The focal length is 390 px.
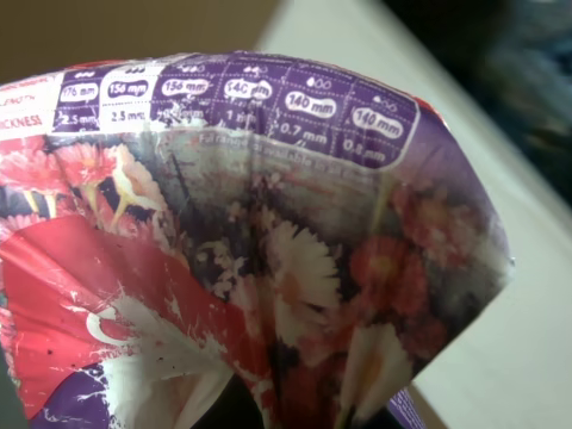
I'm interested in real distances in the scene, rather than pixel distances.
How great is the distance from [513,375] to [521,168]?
1.042 ft

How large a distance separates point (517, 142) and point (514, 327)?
0.281 metres

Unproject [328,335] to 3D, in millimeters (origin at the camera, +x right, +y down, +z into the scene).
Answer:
(8, 22, 70)

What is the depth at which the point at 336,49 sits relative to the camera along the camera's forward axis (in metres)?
0.590

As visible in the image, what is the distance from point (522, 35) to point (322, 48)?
0.304m

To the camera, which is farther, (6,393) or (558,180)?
(558,180)

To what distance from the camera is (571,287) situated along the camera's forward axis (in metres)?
0.497

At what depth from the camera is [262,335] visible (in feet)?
0.235

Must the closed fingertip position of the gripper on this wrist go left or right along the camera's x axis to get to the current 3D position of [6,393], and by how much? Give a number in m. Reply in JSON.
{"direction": "left", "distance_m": 0.280}

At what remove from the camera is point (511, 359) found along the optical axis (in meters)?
0.570

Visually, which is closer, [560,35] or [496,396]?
[560,35]

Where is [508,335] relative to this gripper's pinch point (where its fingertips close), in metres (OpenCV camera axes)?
(0.331, 0.147, 0.469)

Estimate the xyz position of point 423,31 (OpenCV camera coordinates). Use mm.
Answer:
(235, -313, 650)

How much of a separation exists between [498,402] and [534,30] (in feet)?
1.900

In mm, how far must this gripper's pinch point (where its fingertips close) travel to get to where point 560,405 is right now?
650

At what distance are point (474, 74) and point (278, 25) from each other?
333 millimetres

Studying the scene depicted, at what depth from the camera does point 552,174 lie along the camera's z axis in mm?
568

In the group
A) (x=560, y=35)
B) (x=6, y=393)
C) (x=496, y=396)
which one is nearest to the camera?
(x=6, y=393)

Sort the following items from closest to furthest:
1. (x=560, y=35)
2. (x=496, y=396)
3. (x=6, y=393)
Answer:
(x=6, y=393) → (x=560, y=35) → (x=496, y=396)

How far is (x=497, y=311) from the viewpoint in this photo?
0.565 m

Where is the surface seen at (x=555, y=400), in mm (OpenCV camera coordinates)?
(396, 274, 549)

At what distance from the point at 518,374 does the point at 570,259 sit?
20.3 centimetres

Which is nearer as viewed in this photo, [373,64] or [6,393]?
[6,393]

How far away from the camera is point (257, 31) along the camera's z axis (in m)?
0.687

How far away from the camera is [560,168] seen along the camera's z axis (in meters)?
0.561

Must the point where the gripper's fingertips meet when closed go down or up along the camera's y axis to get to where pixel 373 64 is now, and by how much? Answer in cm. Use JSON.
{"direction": "up", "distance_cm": 25.3}

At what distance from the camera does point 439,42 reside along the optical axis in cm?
63.9
